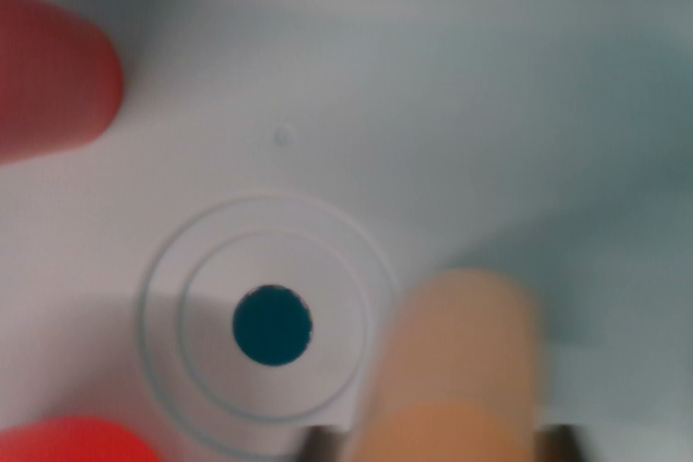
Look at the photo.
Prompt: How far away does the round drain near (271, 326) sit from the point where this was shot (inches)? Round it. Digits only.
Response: 7

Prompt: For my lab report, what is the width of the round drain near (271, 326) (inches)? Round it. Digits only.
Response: 2

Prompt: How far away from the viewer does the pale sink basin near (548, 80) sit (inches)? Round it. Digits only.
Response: 7

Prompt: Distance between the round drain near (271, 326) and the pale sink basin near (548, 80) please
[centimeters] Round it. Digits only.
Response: 8

